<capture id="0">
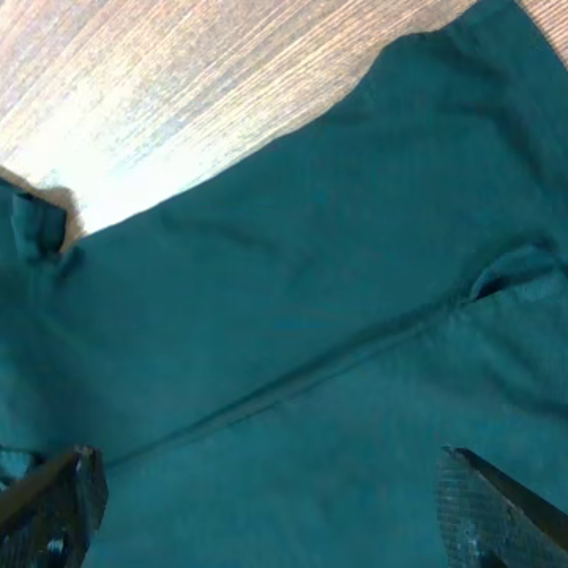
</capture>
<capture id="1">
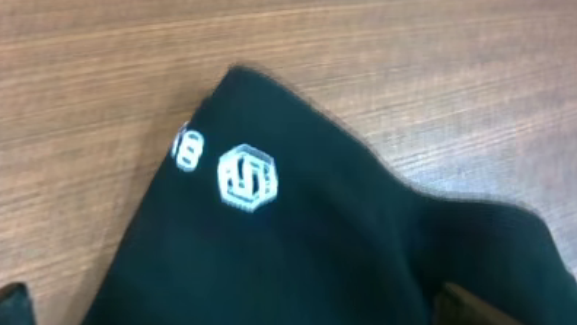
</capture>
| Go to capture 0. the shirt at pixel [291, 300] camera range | 30.6 centimeters. |
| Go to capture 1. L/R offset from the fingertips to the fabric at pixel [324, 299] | Right by 2.8 centimeters. |
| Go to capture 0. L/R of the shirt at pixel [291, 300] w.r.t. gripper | Right. |
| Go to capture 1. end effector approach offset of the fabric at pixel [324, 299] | 4.0 centimeters. |
